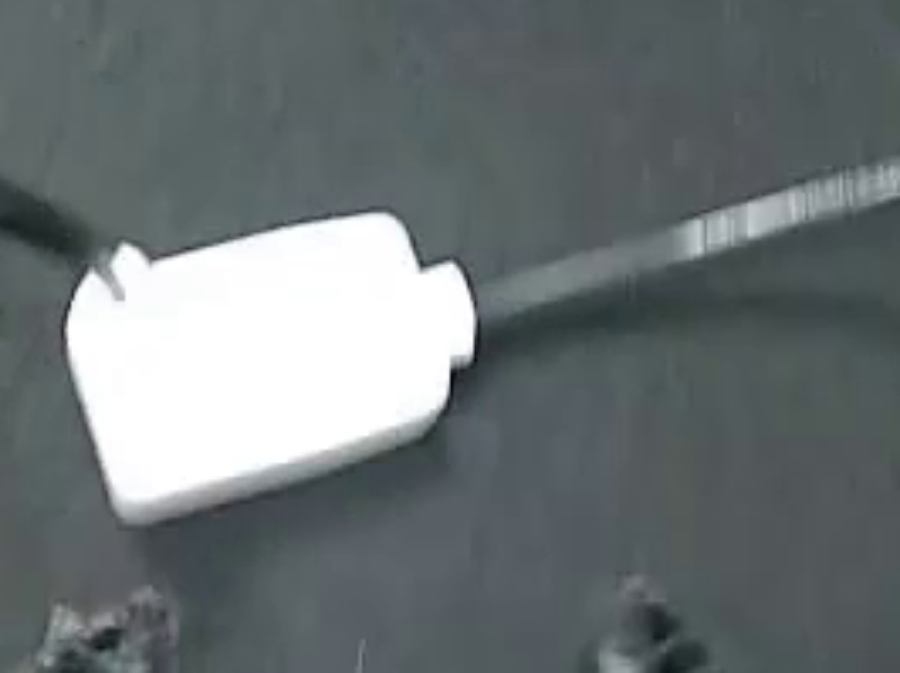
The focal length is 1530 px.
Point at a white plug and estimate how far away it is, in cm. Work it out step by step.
Location: (248, 363)
Endpoints: (83, 401), (467, 293)
Size in the image = √((467 - 83)² + (401 - 293)²) = 399 px
Real size ≈ 5.7 cm
Distance from the camera = focal length · real size / size in the image = 1530 · 5.7 / 399 = 21.9 cm
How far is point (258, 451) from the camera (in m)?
0.205
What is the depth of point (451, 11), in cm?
24.3
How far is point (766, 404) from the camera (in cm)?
23.1
